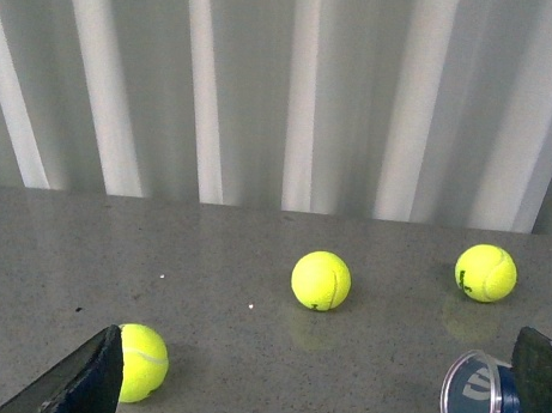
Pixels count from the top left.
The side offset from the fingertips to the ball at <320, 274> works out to forty-seven millimetres to the right.
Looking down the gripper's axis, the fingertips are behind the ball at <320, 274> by three hundred sixty-four millimetres.
